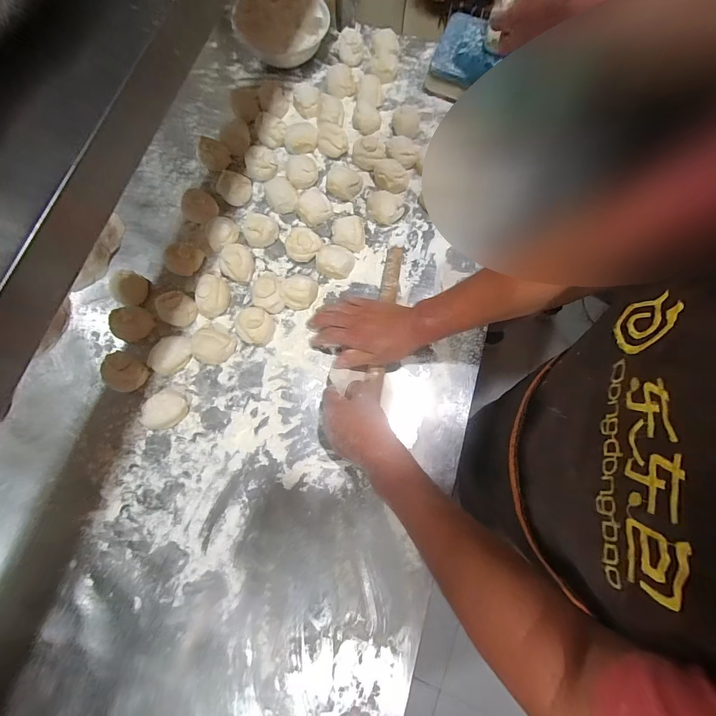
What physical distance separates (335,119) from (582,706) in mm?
734

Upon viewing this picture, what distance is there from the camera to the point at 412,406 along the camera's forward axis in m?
0.490

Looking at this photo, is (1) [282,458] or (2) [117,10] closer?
(2) [117,10]

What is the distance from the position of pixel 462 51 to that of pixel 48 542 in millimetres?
964

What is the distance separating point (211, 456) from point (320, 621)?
245 mm

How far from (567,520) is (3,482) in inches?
25.22

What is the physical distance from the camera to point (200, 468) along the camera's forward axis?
1.494 feet

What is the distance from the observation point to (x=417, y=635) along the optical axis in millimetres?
414

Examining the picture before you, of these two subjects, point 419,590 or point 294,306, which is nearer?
point 419,590

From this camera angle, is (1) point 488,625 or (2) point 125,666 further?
(2) point 125,666

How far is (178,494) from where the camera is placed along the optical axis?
44.7cm

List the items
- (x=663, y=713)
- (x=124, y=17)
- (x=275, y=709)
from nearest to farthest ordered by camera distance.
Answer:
1. (x=663, y=713)
2. (x=124, y=17)
3. (x=275, y=709)

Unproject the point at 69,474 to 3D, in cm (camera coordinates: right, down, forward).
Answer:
(-37.4, 15.1, 44.2)

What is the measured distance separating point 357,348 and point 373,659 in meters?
0.371

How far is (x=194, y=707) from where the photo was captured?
0.390m

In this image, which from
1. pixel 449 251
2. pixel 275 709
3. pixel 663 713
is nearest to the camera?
pixel 663 713

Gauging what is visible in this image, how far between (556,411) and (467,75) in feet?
1.965

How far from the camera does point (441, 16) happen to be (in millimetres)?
1148

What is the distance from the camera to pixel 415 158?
0.572m

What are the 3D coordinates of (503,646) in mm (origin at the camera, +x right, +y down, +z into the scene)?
(105, 208, 247)

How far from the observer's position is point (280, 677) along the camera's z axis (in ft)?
1.308

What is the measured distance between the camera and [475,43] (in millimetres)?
598

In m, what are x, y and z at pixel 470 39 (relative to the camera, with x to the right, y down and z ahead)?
(0.199, -0.561, 0.602)
